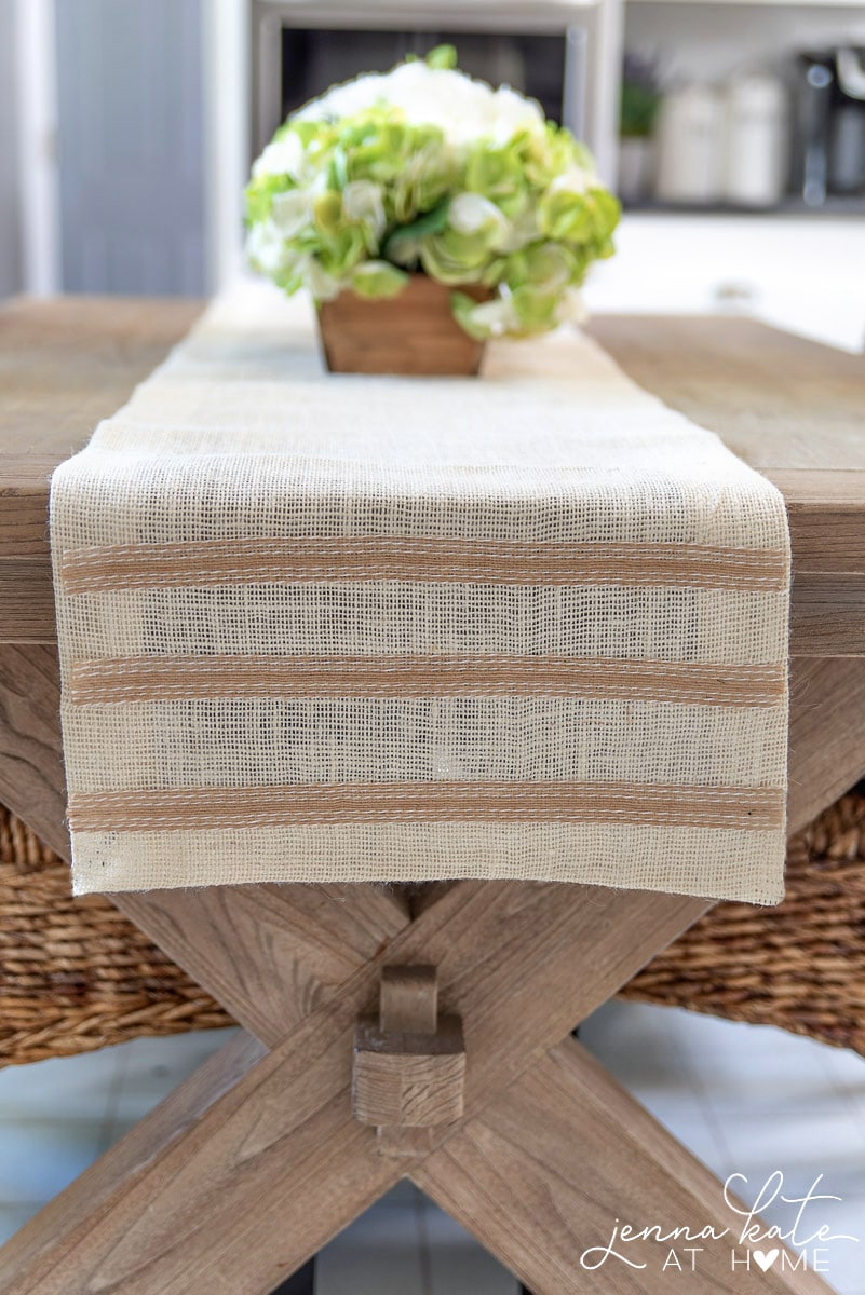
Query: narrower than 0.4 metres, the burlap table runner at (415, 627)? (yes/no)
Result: yes
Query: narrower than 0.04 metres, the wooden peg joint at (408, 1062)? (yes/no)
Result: no
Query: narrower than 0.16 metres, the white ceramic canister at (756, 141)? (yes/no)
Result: yes
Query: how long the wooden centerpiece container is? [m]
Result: 0.12 metres
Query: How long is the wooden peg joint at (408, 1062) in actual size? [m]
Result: 0.12 metres
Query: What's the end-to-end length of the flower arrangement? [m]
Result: 0.27 metres
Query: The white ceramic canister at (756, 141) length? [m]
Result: 0.22 metres
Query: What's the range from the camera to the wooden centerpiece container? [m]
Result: 1.60 metres
